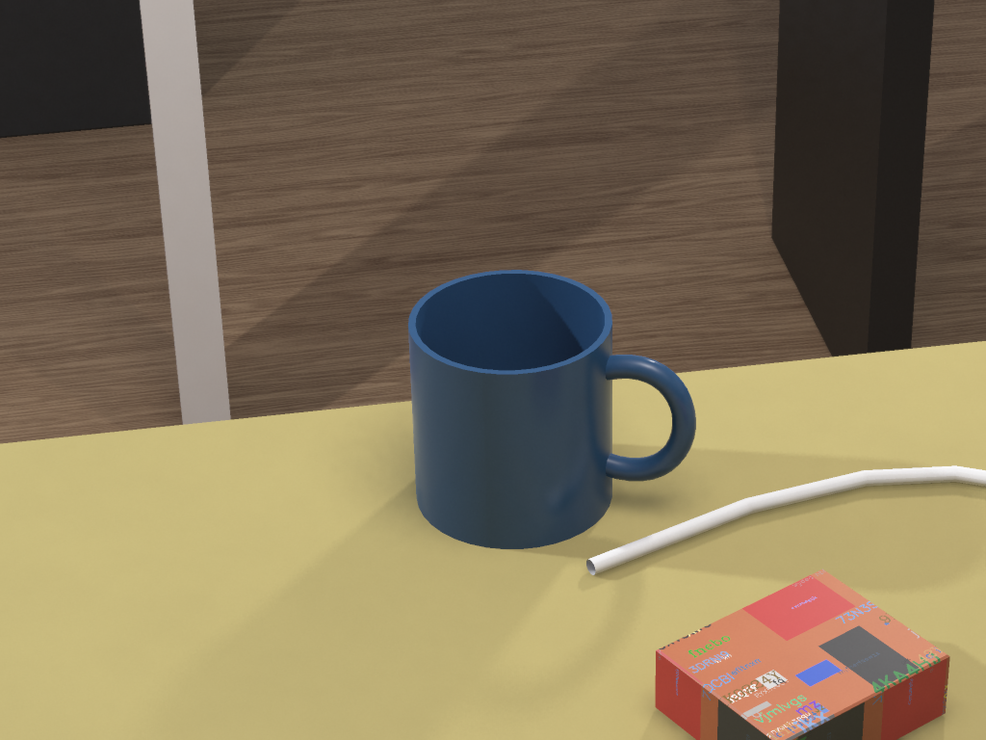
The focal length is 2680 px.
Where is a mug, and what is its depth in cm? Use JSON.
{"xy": [526, 423], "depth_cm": 107.8}
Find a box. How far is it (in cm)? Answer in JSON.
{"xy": [803, 671], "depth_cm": 99.1}
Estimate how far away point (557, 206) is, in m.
2.927
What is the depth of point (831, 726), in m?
0.970
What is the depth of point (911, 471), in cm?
114.0
